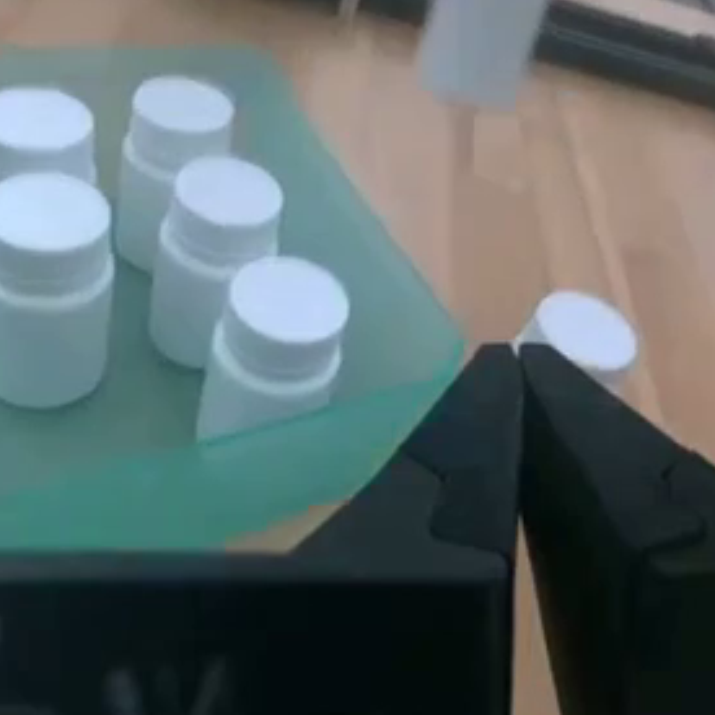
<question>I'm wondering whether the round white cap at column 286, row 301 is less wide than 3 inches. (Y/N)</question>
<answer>Y.</answer>
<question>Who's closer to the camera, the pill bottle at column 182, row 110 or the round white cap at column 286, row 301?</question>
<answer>The round white cap.</answer>
